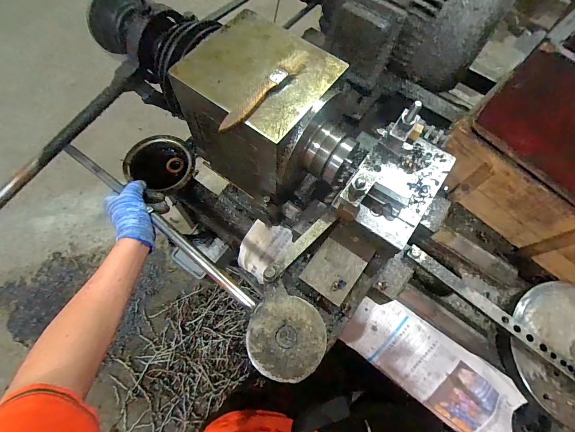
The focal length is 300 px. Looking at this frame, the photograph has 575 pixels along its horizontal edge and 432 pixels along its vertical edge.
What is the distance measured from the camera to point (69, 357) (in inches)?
12.47

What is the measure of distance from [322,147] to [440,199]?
0.765 ft

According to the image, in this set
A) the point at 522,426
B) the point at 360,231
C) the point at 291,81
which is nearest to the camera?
the point at 291,81

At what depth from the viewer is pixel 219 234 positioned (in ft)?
2.14

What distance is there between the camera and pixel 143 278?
1.24 meters

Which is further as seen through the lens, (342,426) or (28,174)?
(342,426)

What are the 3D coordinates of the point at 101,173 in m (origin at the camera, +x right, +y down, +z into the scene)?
(-0.303, -0.070, 0.496)

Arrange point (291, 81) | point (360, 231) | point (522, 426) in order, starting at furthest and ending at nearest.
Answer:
point (522, 426) → point (360, 231) → point (291, 81)

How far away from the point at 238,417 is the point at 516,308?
0.45 m

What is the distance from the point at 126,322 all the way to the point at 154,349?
159mm

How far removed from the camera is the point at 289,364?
0.37 metres

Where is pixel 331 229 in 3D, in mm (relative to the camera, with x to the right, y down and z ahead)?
(65, 20, 450)

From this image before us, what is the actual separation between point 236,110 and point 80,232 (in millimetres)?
1263

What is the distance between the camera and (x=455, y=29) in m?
0.49

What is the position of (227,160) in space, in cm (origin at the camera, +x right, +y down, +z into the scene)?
(-11.8, -10.8, 59.6)

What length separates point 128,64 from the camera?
45.7cm

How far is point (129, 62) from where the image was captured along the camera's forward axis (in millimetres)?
459

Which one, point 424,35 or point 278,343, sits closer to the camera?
point 278,343

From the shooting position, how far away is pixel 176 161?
0.62 meters

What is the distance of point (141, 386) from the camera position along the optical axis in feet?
3.62

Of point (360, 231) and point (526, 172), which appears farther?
point (526, 172)

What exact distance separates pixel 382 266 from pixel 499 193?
29.6 centimetres

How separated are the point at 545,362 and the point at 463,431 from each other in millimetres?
191
